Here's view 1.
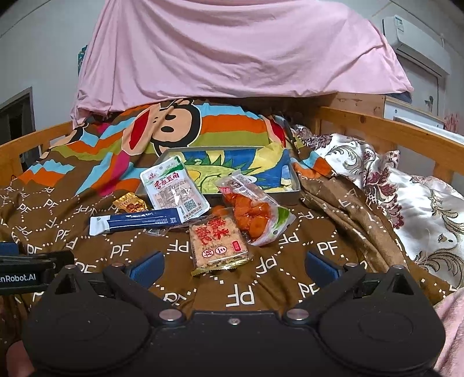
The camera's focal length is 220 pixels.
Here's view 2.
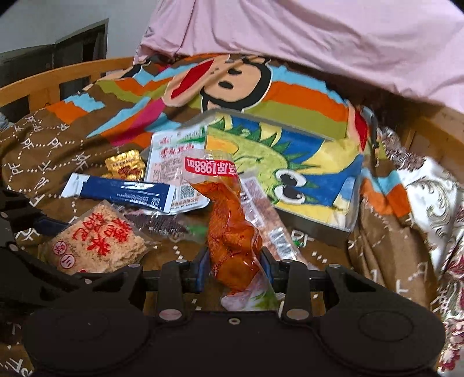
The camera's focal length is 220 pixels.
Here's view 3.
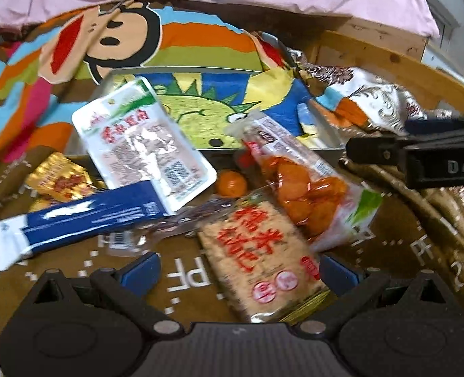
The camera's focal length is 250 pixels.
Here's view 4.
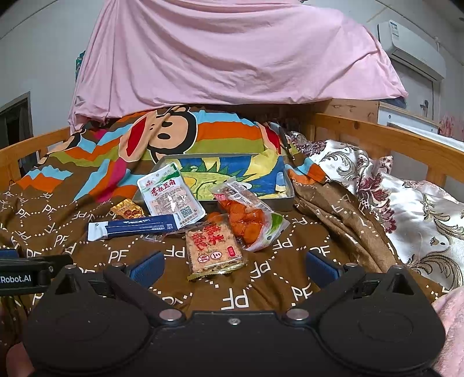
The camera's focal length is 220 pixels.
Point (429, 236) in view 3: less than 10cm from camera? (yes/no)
No
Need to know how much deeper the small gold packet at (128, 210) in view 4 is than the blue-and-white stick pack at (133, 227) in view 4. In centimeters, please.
Approximately 6.1cm
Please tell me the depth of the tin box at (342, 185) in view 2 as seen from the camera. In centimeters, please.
Approximately 34.3cm
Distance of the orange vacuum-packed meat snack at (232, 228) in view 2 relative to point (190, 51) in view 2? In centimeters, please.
Approximately 88.4cm
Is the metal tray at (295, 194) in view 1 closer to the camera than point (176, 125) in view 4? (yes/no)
Yes
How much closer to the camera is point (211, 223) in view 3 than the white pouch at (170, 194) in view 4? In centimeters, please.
23.8cm
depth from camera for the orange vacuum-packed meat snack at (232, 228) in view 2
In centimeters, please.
Approximately 12.8cm
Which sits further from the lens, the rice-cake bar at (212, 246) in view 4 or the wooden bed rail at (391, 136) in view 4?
The wooden bed rail
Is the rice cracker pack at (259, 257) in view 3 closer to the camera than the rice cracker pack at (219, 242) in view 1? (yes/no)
Yes
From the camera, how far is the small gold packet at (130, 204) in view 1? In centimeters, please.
Approximately 40.5cm
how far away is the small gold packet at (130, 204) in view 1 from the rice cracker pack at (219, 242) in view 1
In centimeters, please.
Approximately 22.0cm
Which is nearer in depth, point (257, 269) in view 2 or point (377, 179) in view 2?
Point (257, 269) in view 2
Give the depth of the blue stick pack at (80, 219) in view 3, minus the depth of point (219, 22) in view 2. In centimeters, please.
-48.4cm
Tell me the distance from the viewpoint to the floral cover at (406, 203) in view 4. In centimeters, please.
Approximately 27.1cm
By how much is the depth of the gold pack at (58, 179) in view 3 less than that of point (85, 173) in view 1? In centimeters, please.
27.6cm
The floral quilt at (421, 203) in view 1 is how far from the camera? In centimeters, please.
Approximately 24.4cm
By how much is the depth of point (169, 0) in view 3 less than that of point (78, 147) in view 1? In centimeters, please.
11.9cm
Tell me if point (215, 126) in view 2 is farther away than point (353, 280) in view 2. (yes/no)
Yes
